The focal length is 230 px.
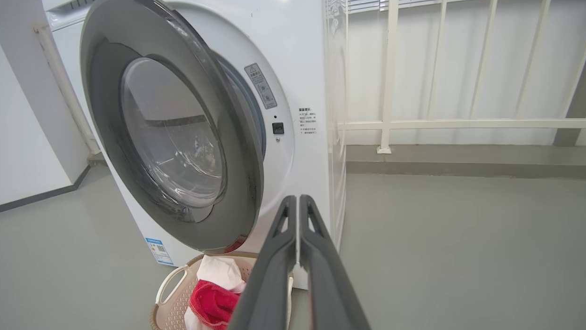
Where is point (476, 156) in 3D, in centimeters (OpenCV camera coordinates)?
(98.0, -4.6, 122.6)

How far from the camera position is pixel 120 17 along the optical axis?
1.197 ft

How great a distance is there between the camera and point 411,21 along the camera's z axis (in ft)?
4.042

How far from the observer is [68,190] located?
61.34 inches

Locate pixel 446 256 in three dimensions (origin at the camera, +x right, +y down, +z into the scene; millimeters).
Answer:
(501, 300, 728)

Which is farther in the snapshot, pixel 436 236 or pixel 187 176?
pixel 436 236

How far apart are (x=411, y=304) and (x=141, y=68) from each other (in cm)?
84.9

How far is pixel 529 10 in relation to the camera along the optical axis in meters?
1.060

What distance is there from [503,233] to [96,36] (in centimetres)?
127.5

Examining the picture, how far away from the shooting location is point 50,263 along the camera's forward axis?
2.862 ft

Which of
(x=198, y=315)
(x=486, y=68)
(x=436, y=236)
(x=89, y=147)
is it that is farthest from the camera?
(x=89, y=147)

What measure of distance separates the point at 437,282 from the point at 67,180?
2218mm

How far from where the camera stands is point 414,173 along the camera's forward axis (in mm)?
1275

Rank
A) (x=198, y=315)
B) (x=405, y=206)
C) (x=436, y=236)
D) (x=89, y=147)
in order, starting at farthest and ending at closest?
(x=89, y=147) > (x=405, y=206) > (x=436, y=236) > (x=198, y=315)

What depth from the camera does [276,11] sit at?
38.0 cm

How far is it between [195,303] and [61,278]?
0.783 m

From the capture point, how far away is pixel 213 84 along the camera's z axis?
11.95 inches

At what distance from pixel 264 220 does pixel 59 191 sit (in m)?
1.863

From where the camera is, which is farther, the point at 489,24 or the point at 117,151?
the point at 489,24

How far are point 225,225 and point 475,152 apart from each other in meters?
1.423

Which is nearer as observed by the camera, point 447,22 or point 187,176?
point 187,176

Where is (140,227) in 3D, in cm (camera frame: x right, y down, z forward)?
(-49.8, 20.2, 72.1)

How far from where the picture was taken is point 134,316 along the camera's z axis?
2.039 ft
